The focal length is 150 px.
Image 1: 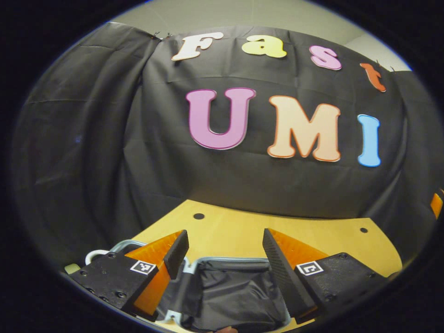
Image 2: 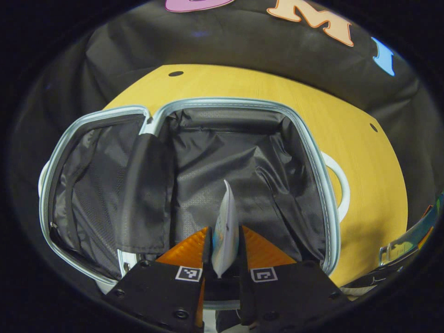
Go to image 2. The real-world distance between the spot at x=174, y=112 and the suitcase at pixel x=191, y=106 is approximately 3 cm.
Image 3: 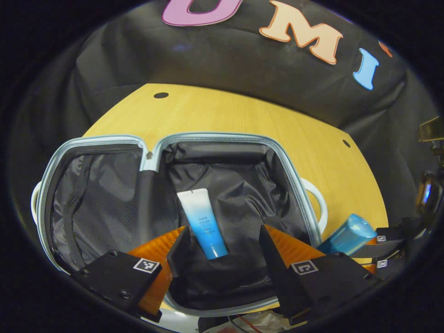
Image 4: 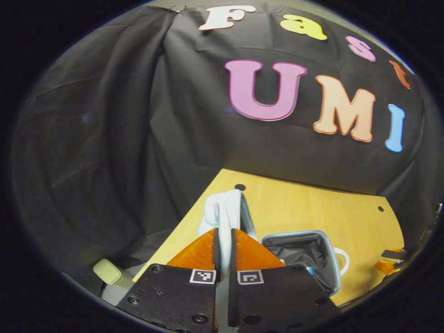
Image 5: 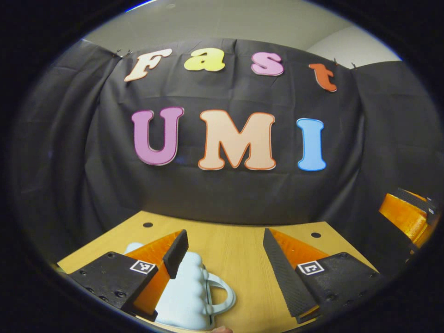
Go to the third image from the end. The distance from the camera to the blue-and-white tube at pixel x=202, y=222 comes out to 20 cm.
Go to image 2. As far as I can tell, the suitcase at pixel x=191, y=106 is 22 cm from the camera.
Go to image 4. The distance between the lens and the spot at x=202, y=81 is 53 cm.
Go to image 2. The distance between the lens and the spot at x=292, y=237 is 17 cm.
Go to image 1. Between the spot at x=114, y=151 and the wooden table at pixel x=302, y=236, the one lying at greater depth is the spot at x=114, y=151.
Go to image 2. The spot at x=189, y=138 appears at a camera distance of 25 cm.
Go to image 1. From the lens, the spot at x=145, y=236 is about 45 cm away.
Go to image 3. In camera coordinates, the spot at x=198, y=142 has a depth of 25 cm.
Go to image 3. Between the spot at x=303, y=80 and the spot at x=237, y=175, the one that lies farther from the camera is the spot at x=303, y=80.
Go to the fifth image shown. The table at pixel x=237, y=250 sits 49 cm from the camera.
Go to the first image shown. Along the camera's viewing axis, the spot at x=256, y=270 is 30 cm out.
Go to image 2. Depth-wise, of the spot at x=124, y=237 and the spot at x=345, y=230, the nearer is the spot at x=124, y=237.
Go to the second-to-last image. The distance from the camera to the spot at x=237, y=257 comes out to 8 cm.
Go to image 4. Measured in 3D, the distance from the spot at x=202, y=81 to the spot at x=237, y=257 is 66 cm.
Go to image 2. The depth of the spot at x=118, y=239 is 10 cm.
